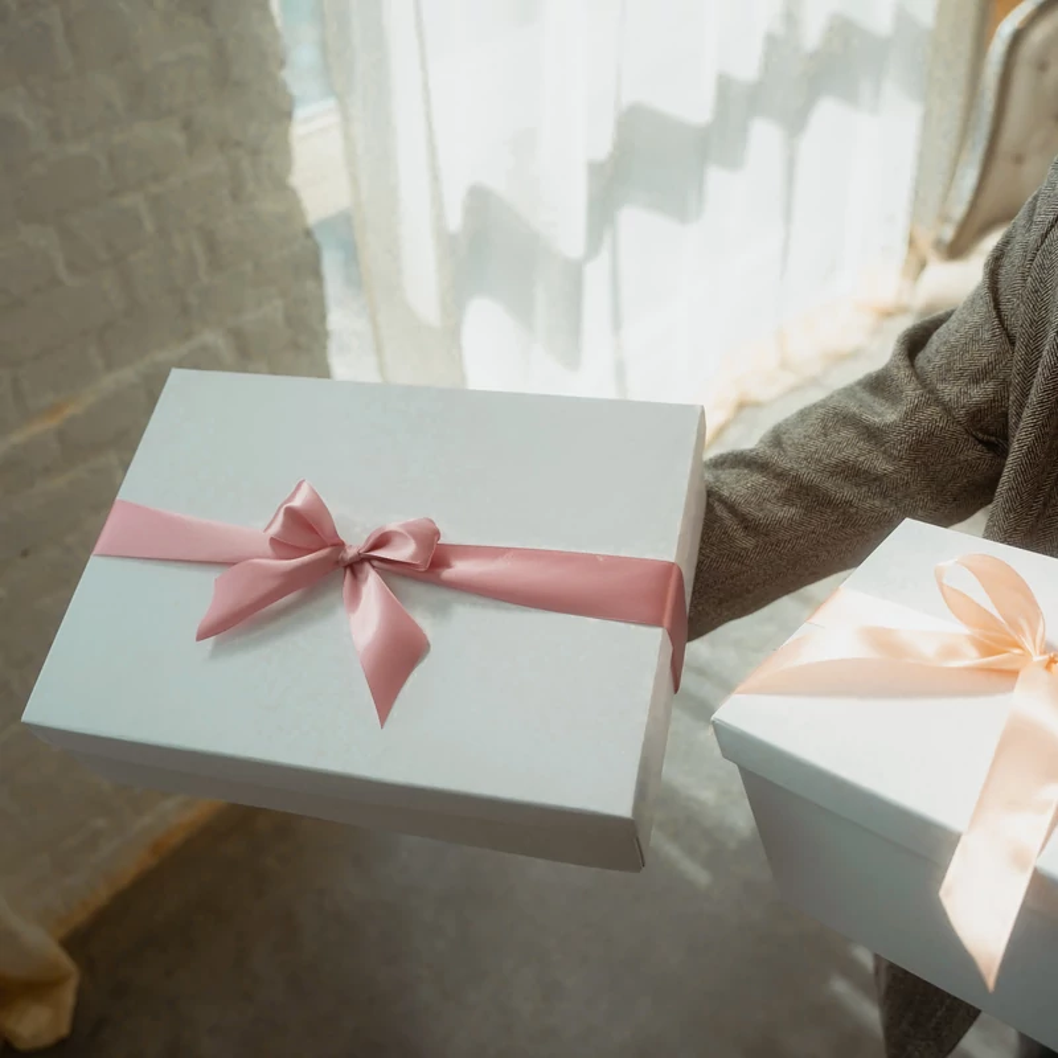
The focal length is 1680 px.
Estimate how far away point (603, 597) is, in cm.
90.2
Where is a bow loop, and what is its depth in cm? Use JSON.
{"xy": [1005, 601], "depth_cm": 83.5}
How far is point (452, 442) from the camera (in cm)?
99.2
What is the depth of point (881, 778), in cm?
79.6
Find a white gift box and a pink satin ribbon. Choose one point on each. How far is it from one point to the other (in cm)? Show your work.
White gift box: pixel (484, 667), depth ≈ 89.4 cm
Pink satin ribbon: pixel (398, 553), depth ≈ 92.6 cm
Gap in the image plane ≈ 7.7 cm
Depth gap = 92.6 - 89.4 = 3.2 cm
Straight-line distance = √(gap in the image plane² + depth gap²) = √(7.7² + 3.2²) = 8.3 cm
